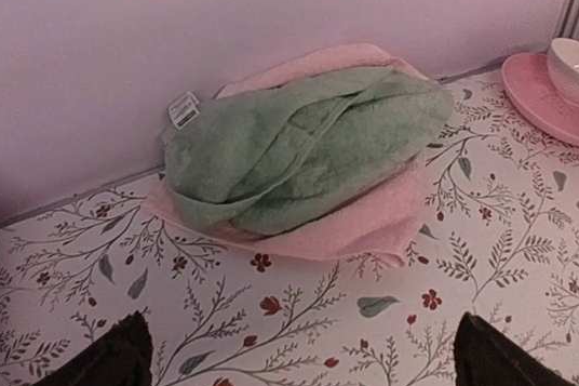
camera depth of the green towel: 0.318 m
the green towel grasp width: 0.115 m
the white tag at <183, 109> distance from the green towel at <269, 159>: 0.095 m
